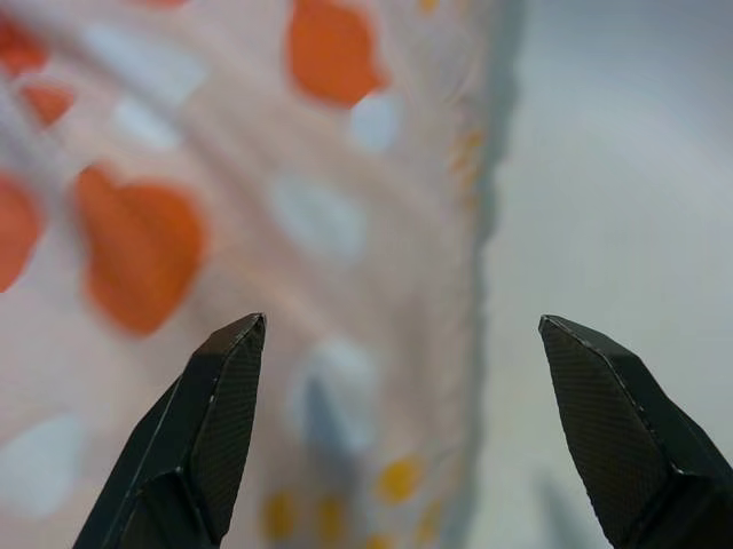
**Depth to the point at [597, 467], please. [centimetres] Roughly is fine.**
~9 centimetres.

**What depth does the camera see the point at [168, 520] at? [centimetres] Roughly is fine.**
~7 centimetres.

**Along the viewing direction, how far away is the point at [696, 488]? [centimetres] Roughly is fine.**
~7 centimetres.

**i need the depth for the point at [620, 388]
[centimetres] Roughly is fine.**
~8 centimetres.

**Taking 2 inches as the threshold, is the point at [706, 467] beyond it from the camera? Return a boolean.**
True

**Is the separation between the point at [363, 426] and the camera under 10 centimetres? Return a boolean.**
False

